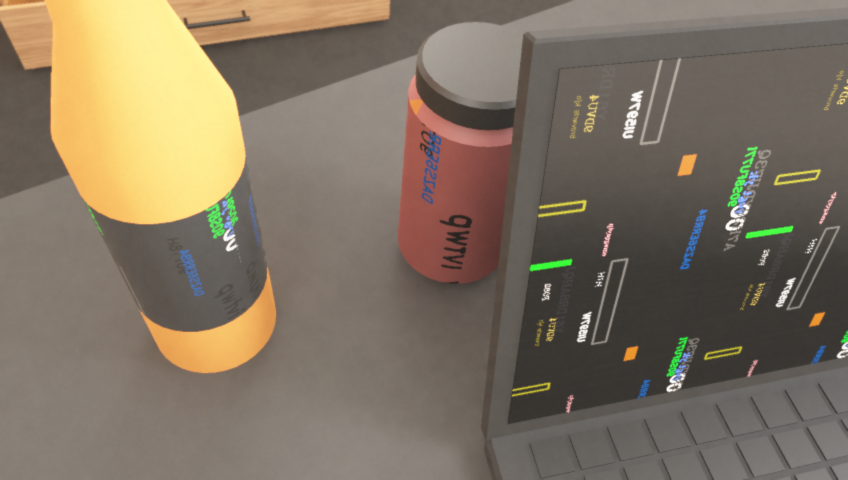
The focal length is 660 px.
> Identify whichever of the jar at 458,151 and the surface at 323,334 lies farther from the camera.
surface at 323,334
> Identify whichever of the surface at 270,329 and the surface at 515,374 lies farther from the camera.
surface at 270,329
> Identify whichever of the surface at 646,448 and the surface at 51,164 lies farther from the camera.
surface at 51,164
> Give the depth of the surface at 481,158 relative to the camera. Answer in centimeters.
27.5
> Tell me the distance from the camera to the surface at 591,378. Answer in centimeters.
28.5
